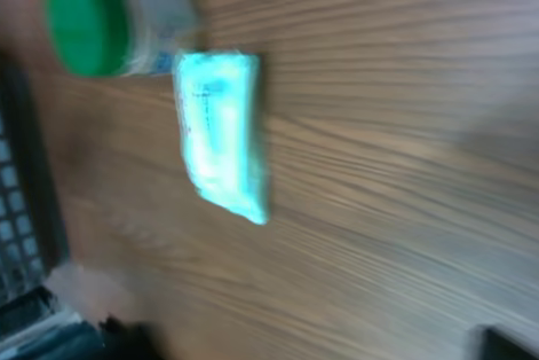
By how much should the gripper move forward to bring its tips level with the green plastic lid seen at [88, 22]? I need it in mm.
Around 184 millimeters to go.
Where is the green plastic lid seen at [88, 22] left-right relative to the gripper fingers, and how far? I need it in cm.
Something like 14.5 centimeters left.
